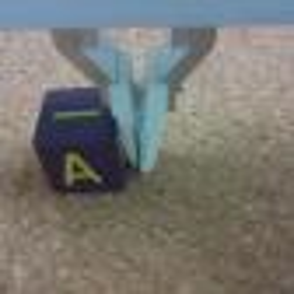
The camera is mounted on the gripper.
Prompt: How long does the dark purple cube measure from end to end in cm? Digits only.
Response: 4.6

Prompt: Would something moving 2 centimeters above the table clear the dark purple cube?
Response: No

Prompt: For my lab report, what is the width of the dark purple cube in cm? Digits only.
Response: 3.2

